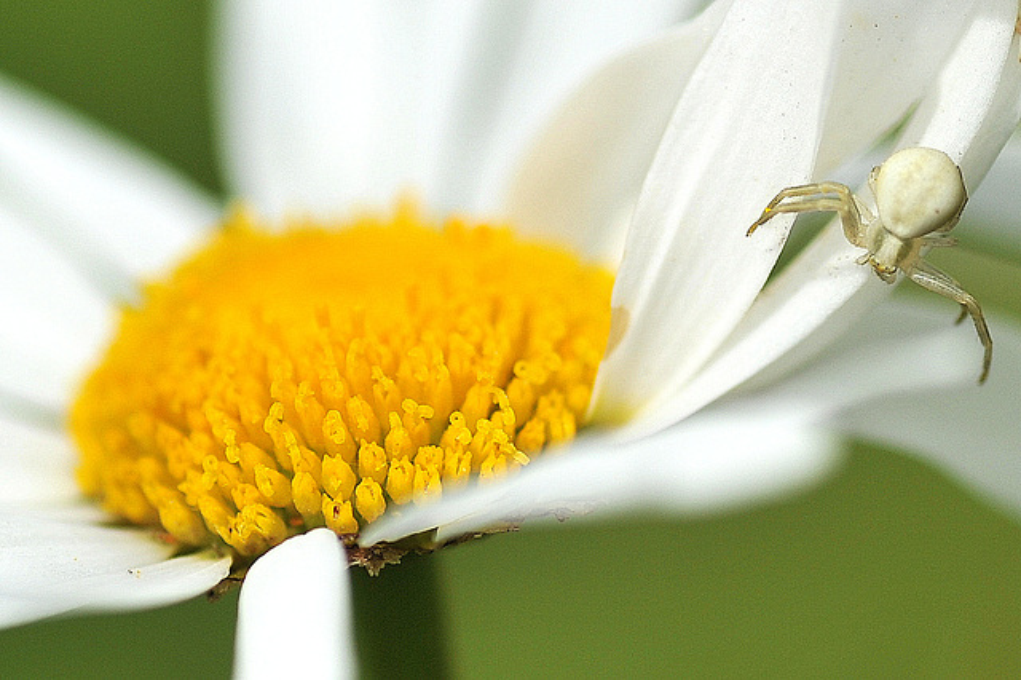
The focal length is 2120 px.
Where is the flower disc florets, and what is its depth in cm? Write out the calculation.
Position in the image: (335, 377)
Edge pixels: (77, 439), (608, 310)
Size in pixels = sqrt((608 - 77)^2 + (439 - 310)^2) = 546 px
Physical size ≈ 1.7 cm
Depth = focal length * physical size / size in pixels = 2120 * 1.7 / 546 = 6.6 cm
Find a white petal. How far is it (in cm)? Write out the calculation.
Position in the image: (640, 476)
Edge pixels: (369, 527), (835, 441)
Size in pixels = sqrt((835 - 369)^2 + (527 - 441)^2) = 474 px
Physical size ≈ 1.1 cm
Depth = focal length * physical size / size in pixels = 2120 * 1.1 / 474 = 4.9 cm
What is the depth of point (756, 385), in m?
0.06
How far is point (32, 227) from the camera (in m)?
0.09
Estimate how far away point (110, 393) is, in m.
0.07
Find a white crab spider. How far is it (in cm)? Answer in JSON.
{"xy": [898, 224], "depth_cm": 5.6}
